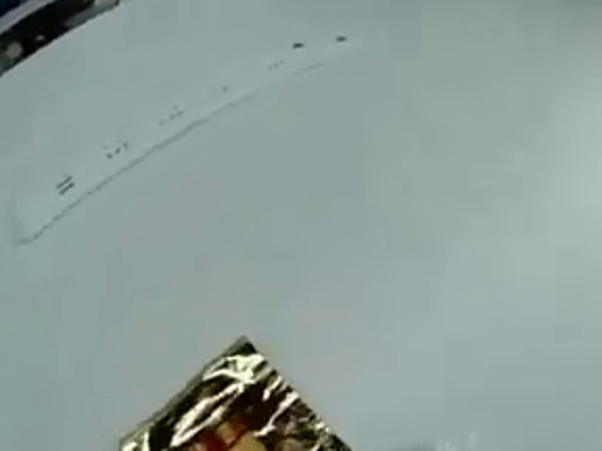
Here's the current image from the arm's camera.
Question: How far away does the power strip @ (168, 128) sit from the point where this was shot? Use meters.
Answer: Looks like 0.282 m.

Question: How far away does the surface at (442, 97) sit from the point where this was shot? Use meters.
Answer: Looks like 0.252 m.

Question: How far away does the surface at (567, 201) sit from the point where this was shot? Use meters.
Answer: Looks like 0.177 m.

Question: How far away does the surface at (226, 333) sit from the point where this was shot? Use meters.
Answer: Looks like 0.159 m.

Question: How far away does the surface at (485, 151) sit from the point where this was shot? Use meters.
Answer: Looks like 0.209 m.

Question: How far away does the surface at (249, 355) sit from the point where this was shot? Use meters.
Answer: Looks like 0.147 m.

